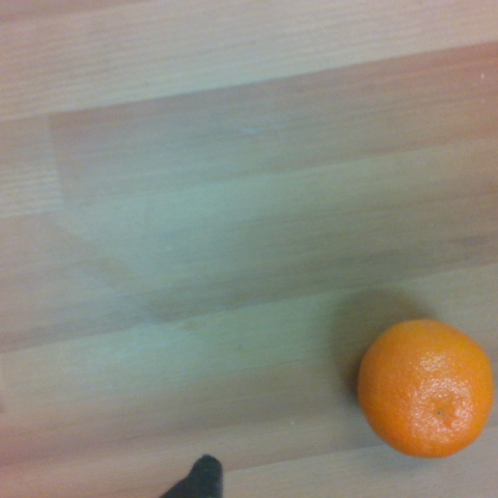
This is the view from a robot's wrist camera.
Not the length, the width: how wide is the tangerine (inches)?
2.0 inches, roughly.
